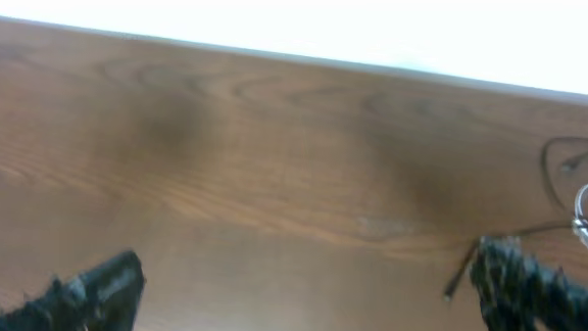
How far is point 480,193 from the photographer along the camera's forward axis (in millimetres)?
515

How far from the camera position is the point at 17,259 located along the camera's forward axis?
1.634ft

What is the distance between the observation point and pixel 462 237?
0.487 m

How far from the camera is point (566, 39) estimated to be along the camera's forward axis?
19.50 inches

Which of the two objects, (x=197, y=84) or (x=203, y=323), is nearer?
(x=203, y=323)

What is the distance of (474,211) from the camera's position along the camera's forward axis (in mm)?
504

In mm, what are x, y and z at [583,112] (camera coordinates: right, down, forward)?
(513, -93, 572)

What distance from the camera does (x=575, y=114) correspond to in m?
0.571

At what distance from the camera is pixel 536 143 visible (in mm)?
550

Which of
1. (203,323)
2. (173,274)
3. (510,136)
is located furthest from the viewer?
(510,136)

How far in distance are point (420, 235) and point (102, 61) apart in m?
0.675

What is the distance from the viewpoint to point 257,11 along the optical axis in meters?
0.583

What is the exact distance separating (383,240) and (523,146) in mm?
297

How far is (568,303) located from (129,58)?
0.754 meters

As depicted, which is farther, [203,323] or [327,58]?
[327,58]

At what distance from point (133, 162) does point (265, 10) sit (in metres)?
0.349

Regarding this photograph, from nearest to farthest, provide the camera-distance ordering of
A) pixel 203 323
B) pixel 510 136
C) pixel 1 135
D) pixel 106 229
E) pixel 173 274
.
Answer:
pixel 203 323 → pixel 173 274 → pixel 106 229 → pixel 510 136 → pixel 1 135

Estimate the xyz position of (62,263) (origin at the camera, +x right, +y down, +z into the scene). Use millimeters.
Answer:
(-342, 144, 493)

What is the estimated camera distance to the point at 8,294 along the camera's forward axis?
1.566ft

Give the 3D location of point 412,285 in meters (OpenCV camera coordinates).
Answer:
(0.166, 0.167, 0.462)

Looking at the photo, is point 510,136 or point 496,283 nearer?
point 496,283

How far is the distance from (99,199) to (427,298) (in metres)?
0.517

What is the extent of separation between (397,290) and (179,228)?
0.332m
